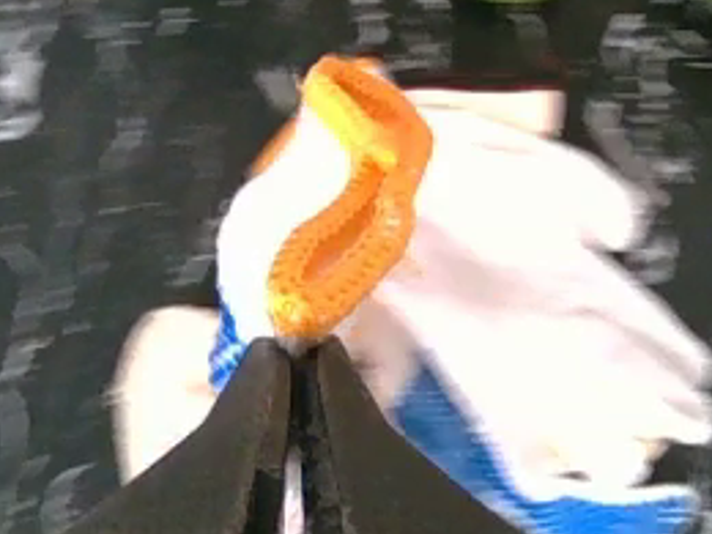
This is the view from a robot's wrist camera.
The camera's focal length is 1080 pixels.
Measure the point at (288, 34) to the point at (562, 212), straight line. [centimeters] 16.8 cm
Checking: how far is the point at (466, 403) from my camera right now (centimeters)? 46.4 cm
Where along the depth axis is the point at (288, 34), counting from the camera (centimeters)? 54.9 cm
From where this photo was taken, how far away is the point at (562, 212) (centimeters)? 50.0 cm
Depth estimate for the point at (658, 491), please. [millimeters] 482 mm
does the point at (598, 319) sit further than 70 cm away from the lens No
